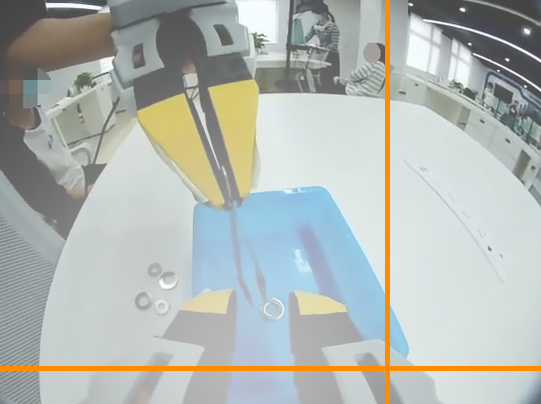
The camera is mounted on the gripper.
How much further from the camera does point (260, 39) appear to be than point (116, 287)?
Point (260, 39) sits deeper in the scene than point (116, 287), by 86.1 in.
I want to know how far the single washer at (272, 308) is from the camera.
The estimated depth of the single washer at (272, 308) from the camera is 6.4 in.
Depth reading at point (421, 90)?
Seen from the camera, point (421, 90) lies at a depth of 81.5 in.
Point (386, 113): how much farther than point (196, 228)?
Point (386, 113) is farther from the camera than point (196, 228) by 15.9 in.
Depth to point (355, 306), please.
From where the picture was taken, point (355, 306) is about 5.7 in away.
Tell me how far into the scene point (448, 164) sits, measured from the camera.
Point (448, 164) appears at a camera distance of 14.1 in.
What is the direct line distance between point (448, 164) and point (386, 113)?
Between point (448, 164) and point (386, 113), the distance is 11.3 in.
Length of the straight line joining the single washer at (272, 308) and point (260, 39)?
A string stretched from the single washer at (272, 308) to point (260, 39) would measure 126.0 in.
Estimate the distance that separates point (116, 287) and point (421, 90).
The distance separating point (116, 287) and point (421, 90) is roughly 130.7 in.
